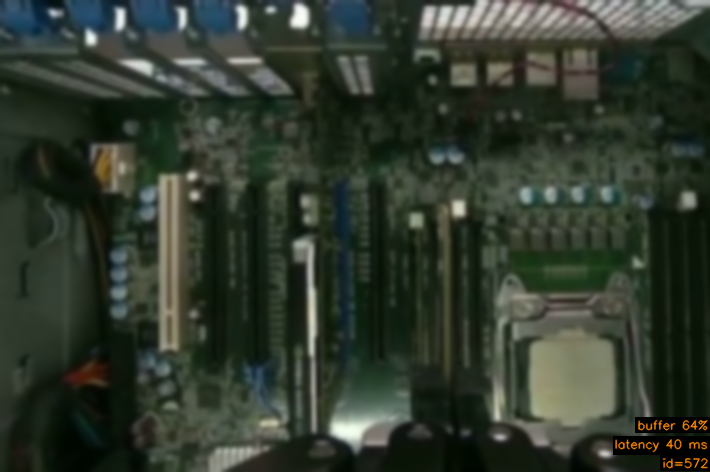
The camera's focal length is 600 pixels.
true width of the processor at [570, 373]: 4.4 cm
